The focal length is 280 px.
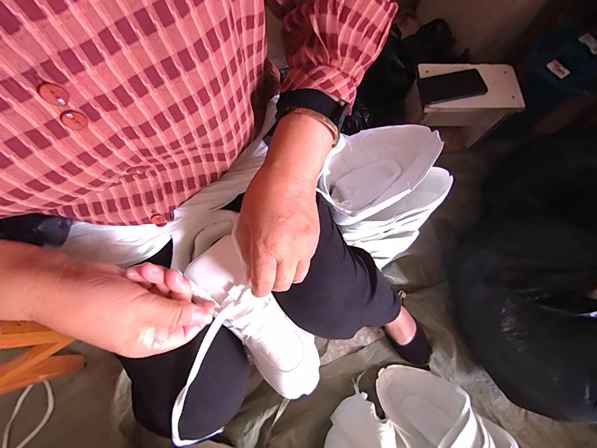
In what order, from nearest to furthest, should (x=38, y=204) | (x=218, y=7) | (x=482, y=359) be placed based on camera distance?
(x=218, y=7), (x=38, y=204), (x=482, y=359)

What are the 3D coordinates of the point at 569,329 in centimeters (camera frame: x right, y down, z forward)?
(53.0, 20.6, 54.0)

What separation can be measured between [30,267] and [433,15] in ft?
3.939

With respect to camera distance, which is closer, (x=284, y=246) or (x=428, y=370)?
(x=284, y=246)

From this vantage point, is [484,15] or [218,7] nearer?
[218,7]

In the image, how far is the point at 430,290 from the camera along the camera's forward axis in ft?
2.497

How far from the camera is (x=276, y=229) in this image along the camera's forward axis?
0.254 m

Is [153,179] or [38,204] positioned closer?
[38,204]

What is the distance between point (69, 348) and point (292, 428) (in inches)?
24.01

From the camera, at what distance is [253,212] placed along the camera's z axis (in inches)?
10.40

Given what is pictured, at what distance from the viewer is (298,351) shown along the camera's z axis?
0.308m

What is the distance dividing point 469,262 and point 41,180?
801 mm

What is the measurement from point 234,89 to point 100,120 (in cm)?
10.1

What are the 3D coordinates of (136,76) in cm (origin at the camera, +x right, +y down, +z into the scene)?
(-10.3, -9.3, 17.6)

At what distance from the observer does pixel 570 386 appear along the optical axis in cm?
53.8

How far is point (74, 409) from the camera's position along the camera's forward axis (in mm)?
683

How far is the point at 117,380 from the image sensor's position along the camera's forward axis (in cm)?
66.0

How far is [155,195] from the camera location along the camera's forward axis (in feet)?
0.922

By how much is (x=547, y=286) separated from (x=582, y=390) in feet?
0.652

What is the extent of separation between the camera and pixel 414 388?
680 millimetres

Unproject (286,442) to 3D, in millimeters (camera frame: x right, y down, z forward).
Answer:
(-28, 524, 662)

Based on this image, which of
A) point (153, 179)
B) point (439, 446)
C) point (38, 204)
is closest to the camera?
point (38, 204)

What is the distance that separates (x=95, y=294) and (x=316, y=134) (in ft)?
0.769
